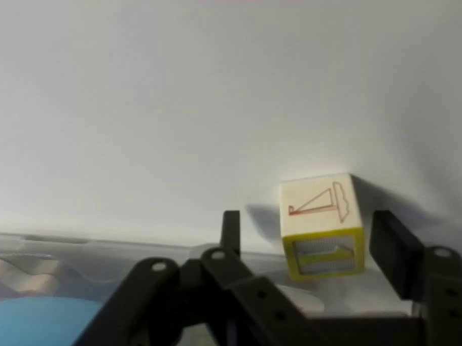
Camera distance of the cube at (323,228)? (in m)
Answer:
0.141m.
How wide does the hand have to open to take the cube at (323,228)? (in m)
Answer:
0.031m.
